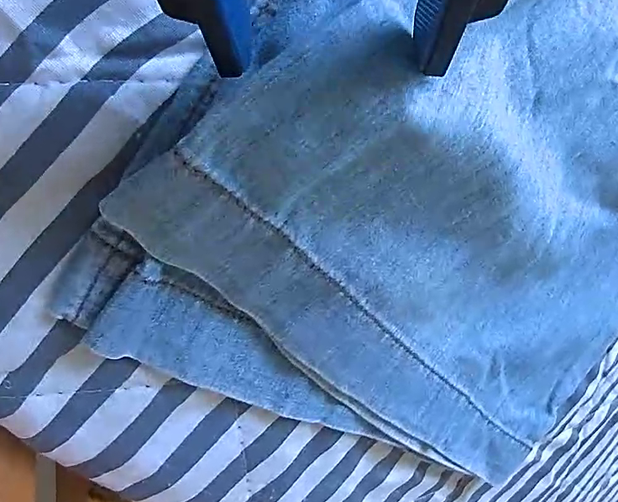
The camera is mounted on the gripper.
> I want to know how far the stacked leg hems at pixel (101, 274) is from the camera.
14.6 cm.
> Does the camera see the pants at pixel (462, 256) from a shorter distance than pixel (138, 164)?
Nope.
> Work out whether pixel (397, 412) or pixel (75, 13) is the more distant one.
Pixel (397, 412).
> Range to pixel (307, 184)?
14.6 cm.
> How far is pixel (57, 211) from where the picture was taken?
13.6 cm.
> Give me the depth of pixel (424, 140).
15.0 cm.
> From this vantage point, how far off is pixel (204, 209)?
13.9 cm.
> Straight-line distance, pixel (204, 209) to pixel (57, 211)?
4.3 cm.
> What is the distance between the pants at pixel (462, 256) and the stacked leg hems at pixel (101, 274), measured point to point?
12.2 cm.
